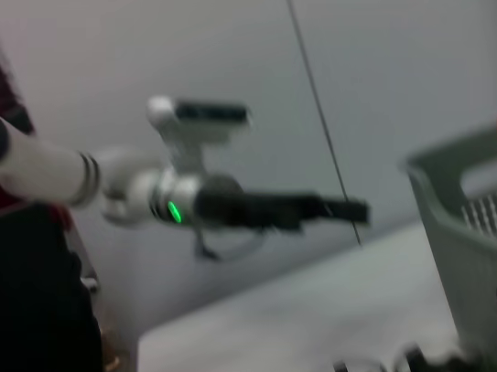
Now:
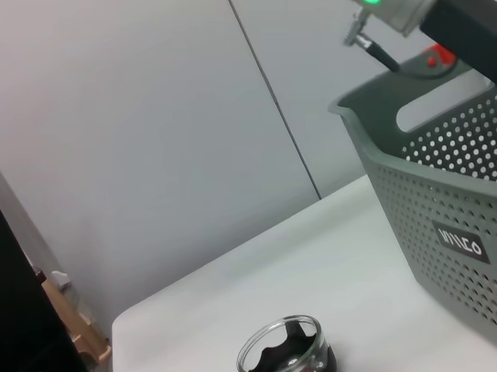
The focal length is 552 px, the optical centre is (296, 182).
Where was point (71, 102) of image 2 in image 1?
[129, 114]
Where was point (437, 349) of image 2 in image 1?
out of view
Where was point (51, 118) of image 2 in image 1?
[108, 126]
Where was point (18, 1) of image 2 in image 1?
[92, 12]
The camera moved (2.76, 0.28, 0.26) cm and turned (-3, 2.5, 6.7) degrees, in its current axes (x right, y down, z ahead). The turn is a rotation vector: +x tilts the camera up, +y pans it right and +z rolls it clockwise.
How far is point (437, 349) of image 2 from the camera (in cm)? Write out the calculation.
Match in image 1: out of view, so can't triangulate
Depth ≈ 43.9 cm
